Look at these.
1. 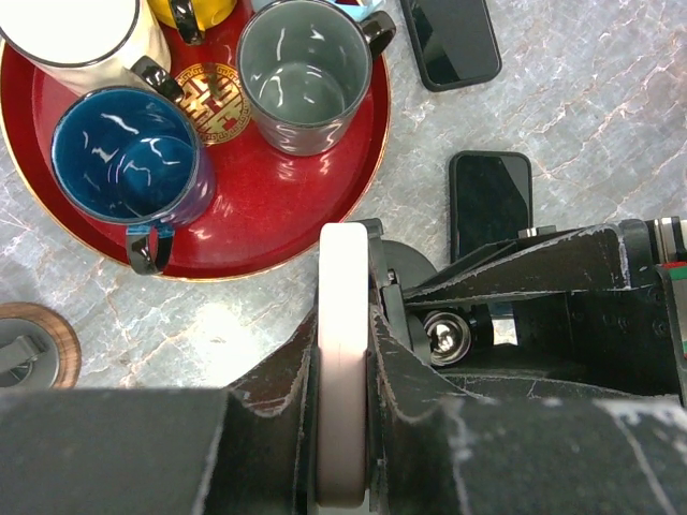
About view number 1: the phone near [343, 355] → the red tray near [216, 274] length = 258 mm
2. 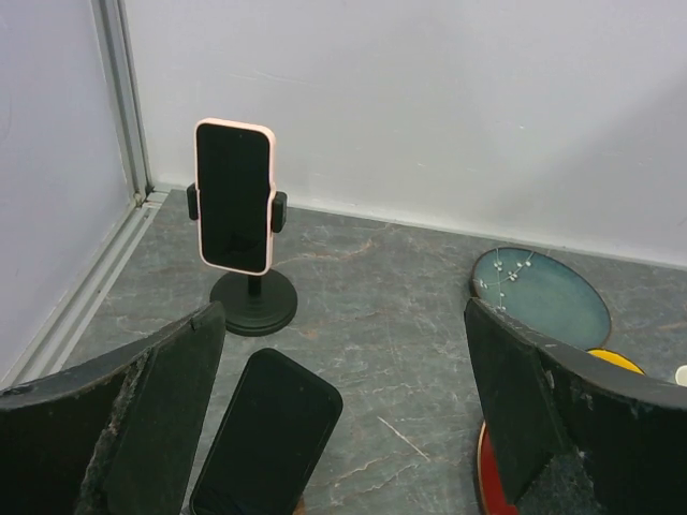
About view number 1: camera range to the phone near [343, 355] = 100 mm
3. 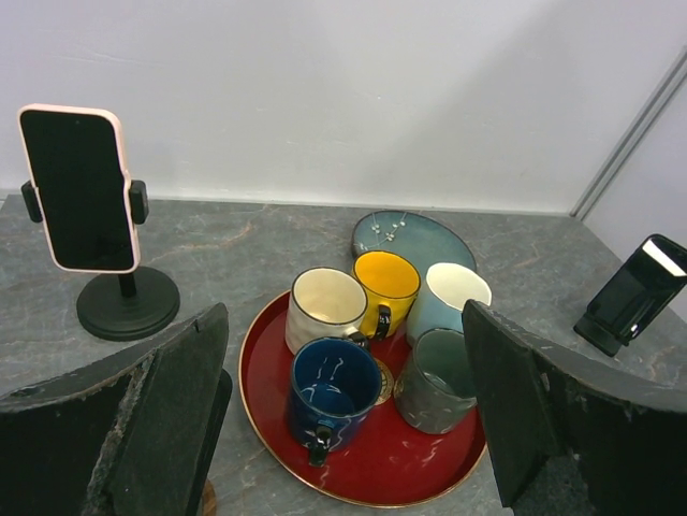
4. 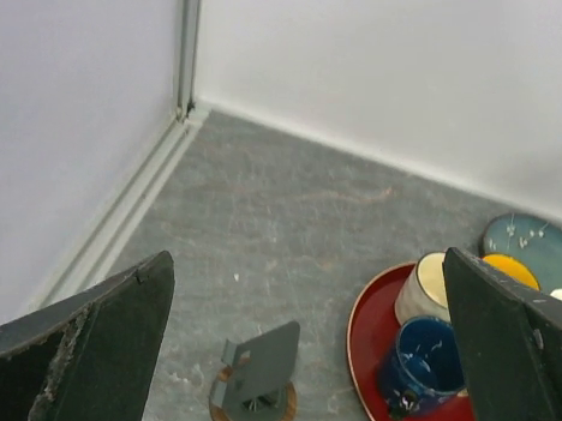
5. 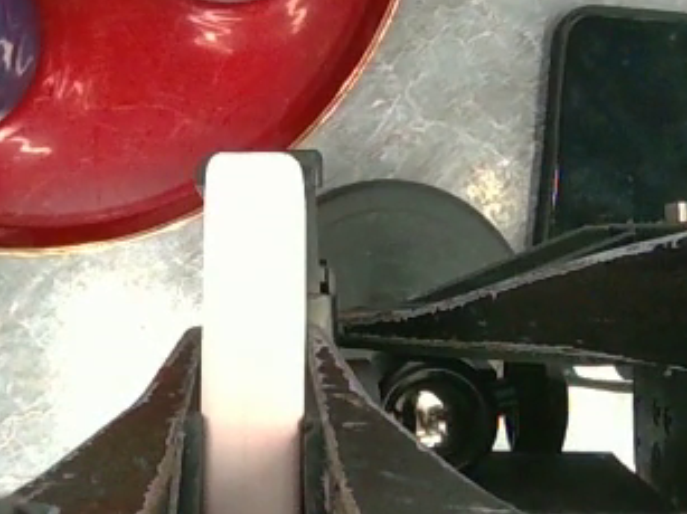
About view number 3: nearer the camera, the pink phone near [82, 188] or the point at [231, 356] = The pink phone near [82, 188]
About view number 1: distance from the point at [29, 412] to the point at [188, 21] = 315 mm
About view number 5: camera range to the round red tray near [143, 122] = 347 mm
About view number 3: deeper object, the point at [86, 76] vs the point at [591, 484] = The point at [86, 76]
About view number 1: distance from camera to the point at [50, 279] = 336 mm
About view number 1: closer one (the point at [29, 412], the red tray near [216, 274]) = The point at [29, 412]
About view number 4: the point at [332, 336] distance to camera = 588 mm
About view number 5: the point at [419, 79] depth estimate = 358 mm
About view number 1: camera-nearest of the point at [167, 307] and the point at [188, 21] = The point at [188, 21]
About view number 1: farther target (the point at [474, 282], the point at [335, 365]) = The point at [474, 282]
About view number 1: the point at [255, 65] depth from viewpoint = 301 mm
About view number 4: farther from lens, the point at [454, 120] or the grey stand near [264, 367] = The point at [454, 120]
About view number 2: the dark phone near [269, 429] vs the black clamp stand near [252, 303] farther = The black clamp stand
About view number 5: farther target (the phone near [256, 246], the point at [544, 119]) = The point at [544, 119]
